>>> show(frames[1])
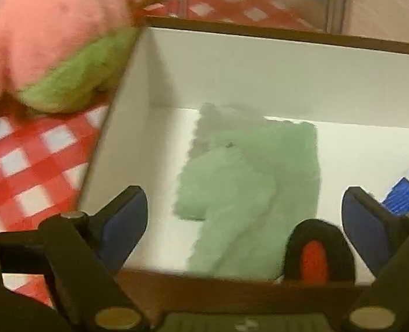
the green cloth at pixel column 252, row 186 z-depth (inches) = 14
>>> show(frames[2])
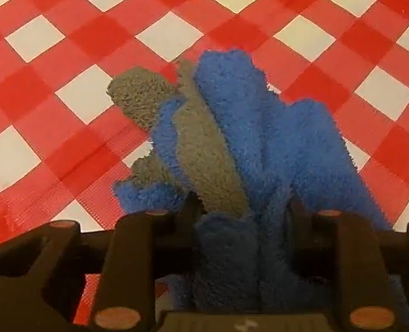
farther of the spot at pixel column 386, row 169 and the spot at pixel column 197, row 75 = spot at pixel column 386, row 169
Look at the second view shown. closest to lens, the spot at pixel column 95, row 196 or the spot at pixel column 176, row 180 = spot at pixel column 176, row 180
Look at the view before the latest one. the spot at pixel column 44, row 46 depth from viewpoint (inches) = 15
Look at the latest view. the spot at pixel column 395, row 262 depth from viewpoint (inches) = 4
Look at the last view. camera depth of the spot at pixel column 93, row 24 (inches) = 9
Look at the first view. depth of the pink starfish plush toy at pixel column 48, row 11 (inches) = 15
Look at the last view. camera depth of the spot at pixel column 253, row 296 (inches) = 5
